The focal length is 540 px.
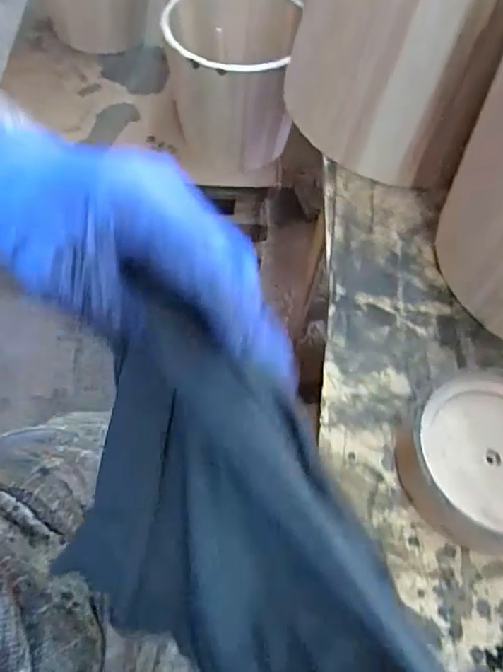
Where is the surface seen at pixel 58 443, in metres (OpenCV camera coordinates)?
(-0.188, 0.105, 0.526)

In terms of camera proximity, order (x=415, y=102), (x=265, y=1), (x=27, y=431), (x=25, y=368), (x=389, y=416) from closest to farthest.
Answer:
(x=389, y=416) < (x=415, y=102) < (x=27, y=431) < (x=265, y=1) < (x=25, y=368)

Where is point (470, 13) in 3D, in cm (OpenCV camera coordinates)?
(14.3, -21.1, 34.7)

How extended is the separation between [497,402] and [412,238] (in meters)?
0.156

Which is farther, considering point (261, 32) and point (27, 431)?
point (261, 32)

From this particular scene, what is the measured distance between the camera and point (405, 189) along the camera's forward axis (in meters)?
0.468

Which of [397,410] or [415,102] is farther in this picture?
[415,102]

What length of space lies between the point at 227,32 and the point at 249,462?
2.827 ft

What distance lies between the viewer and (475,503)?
327mm

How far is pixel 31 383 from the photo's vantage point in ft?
3.660

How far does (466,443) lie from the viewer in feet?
1.126

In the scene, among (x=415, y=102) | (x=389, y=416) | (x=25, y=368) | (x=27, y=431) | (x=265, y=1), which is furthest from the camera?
(x=25, y=368)

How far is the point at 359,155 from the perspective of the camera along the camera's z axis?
18.15 inches

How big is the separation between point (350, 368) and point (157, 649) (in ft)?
1.029

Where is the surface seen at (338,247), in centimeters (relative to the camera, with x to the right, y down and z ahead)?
(6.9, -7.1, 42.8)

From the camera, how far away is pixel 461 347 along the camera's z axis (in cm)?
39.7

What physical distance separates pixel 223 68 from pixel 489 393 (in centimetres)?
57.5

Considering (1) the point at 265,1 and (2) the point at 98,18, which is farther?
(2) the point at 98,18

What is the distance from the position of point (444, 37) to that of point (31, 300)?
1045 mm

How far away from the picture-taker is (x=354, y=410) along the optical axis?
1.209ft

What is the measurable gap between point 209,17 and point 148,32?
17.4cm

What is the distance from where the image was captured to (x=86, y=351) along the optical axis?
1.166 m

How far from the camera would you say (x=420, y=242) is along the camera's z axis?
438mm
